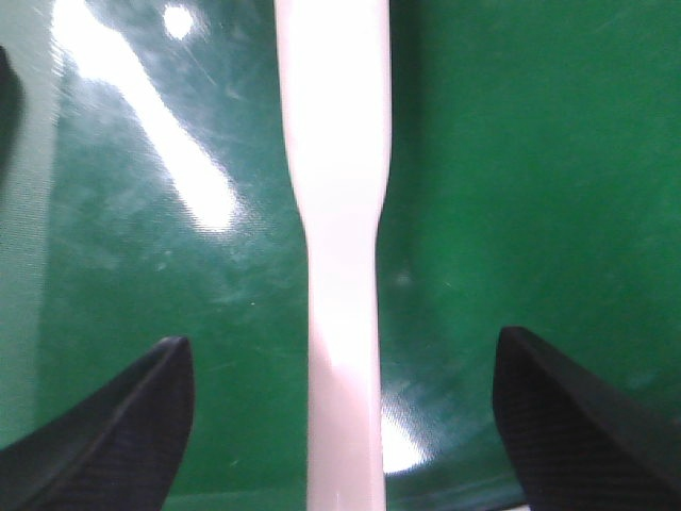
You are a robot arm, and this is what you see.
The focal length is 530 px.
Which is at a greater distance from the camera, pixel column 188, row 404 or pixel column 215, row 75? Tell me briefly.
That's pixel column 215, row 75.

How much greater is the camera distance to pixel column 96, row 314 than to pixel column 321, row 462? Tell me briefly.
Pixel column 96, row 314 sits 7.5 centimetres further back.

From this vantage point, how far off is pixel column 642, row 182? Tell me briefly.
Looks like 24.3 centimetres.

Can you tell how far pixel column 305, row 450 is from the camera? Tell me briefly.
Approximately 25.1 centimetres.

Distance of pixel column 232, row 51 from the lens? Tell me briefly.
The camera is 23.9 centimetres from pixel column 232, row 51.

Judging from the image, how far is pixel column 642, row 182 from pixel column 305, row 450? Tell me briefly.
Looks like 20.0 centimetres.

